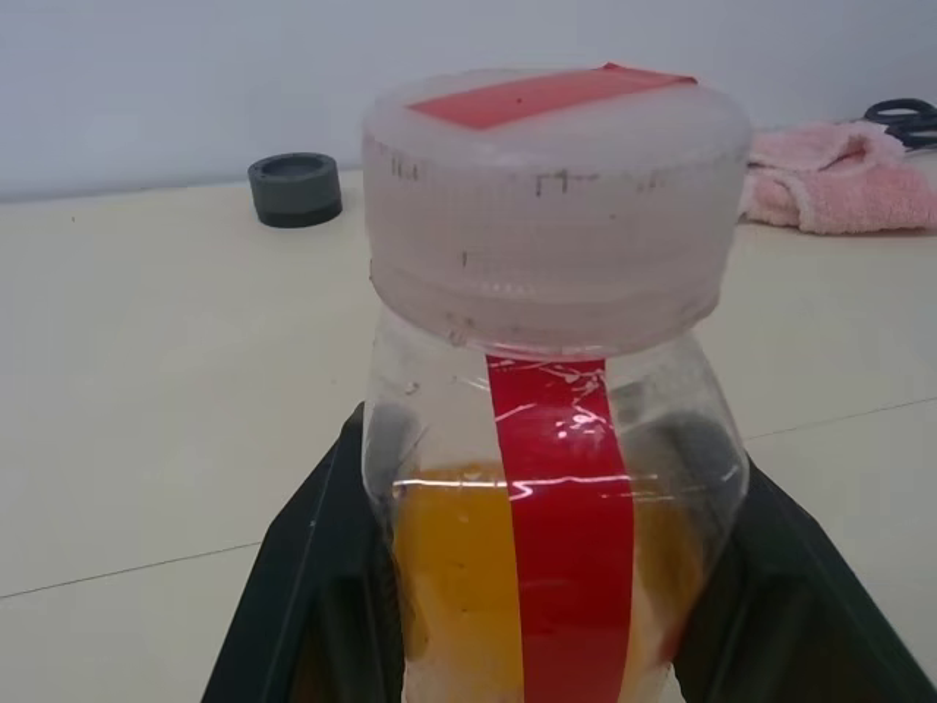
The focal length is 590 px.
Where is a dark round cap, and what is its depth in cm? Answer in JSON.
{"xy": [295, 186], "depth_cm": 39.1}
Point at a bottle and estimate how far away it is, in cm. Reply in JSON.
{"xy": [535, 501], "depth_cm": 5.8}
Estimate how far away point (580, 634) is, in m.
0.062
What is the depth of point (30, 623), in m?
0.179
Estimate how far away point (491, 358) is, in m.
0.065
